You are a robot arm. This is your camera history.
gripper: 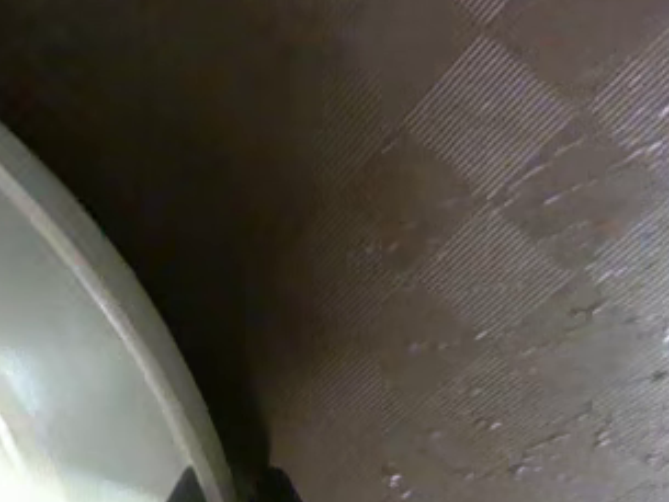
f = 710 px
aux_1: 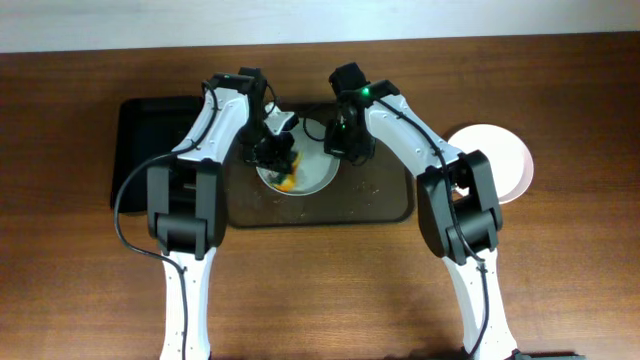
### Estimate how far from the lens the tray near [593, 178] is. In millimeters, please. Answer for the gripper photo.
Its depth is about 78 millimeters.

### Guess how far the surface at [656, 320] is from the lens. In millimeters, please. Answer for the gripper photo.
83 millimeters, roughly.

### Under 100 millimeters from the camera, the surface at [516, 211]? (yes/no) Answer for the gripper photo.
yes

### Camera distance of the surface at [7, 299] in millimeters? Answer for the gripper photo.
I'd say 92 millimeters.

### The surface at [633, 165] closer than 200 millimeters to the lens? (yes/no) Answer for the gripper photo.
yes

